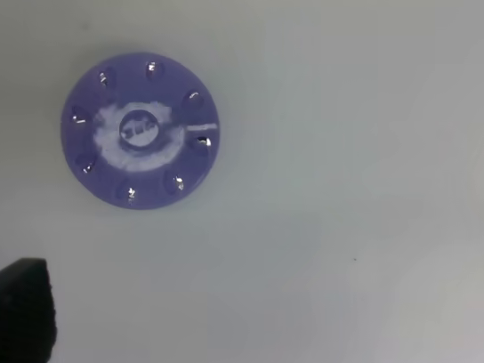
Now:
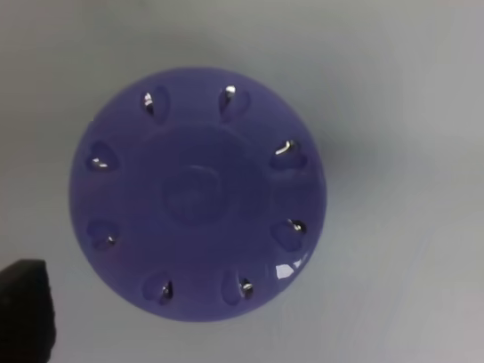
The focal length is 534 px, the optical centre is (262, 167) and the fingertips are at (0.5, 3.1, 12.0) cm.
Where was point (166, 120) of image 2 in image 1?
[116, 88]
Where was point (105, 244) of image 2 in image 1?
[87, 169]
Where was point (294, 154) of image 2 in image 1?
[196, 98]
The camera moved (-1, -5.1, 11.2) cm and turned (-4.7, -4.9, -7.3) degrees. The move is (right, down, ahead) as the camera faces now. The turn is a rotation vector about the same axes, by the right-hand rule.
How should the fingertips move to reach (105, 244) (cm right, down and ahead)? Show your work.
Match in image 1: (87, 169)
Lens distortion: small
Corrected for the turn = (87, 169) rotated by (4.7, 4.9, 7.3) degrees = (139, 107)
Shift in y = 107 - 244 = -137 px
Pixels from centre = 107 - 167 = -60 px
Depth = (focal length × move down - pixels from centre × move ahead) / shift = (534 × (-5.1) - (-60) × 11.2) / (-137) = (-2723.4 - (-672)) / (-137) = -2051.4 / (-137) = 15.0 cm
Right of the camera = (x - centre x) × depth / focal length = (105 - 262) × 15.0 / 534 = -4.4 cm
Down from the camera = (y - centre y) × depth / focal length = (244 - 167) × 15.0 / 534 = 2.2 cm
From the fingertips = (right, down, depth) - fingertips = (-4.4, 2.2, 15.0) - (0.5, 3.1, 12.0) = (-4.9, -0.9, 3.0) cm
Between the fingers? no
